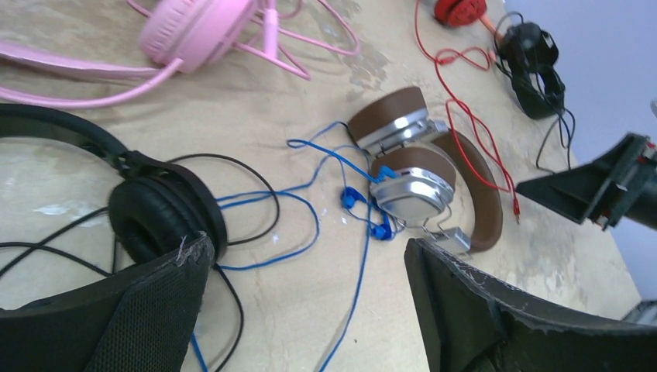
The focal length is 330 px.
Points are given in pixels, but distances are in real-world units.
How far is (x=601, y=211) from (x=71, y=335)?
1.458ft

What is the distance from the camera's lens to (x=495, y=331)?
0.259 feet

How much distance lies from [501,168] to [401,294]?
29.5cm

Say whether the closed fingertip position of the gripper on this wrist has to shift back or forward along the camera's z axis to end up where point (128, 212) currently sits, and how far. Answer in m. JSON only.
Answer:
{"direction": "forward", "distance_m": 0.024}

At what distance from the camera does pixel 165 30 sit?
0.21 m

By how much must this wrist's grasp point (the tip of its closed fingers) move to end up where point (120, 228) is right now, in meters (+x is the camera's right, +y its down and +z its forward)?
(-0.112, -0.003, 0.038)

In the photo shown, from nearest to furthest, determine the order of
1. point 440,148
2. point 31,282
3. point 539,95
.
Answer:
point 31,282
point 440,148
point 539,95

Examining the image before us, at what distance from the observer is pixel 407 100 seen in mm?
309

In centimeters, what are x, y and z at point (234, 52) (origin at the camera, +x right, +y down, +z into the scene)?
(-9.3, -12.8, 30.9)

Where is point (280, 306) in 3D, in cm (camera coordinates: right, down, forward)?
(-4.0, 8.8, 25.0)

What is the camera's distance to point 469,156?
41.2 cm

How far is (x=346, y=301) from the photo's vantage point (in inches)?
11.07

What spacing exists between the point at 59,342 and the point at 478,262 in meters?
0.40

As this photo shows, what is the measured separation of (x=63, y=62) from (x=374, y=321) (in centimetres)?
28.8

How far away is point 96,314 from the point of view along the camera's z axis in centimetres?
7.5

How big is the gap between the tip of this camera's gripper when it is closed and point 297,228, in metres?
0.13

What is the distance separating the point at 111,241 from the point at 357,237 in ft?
0.63

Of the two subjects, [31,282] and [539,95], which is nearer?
[31,282]

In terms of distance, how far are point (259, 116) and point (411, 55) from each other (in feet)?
0.93

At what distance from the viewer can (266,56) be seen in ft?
0.75

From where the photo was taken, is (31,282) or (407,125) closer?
(31,282)

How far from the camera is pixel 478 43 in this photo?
0.62m

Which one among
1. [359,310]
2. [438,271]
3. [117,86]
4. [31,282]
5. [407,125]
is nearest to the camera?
[438,271]

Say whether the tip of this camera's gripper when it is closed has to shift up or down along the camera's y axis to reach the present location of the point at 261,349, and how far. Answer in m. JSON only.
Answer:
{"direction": "down", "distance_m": 0.087}

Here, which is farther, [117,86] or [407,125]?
[407,125]

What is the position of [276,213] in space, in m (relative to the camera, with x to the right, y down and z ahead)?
(-0.045, 0.019, 0.267)

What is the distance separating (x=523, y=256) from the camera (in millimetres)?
451
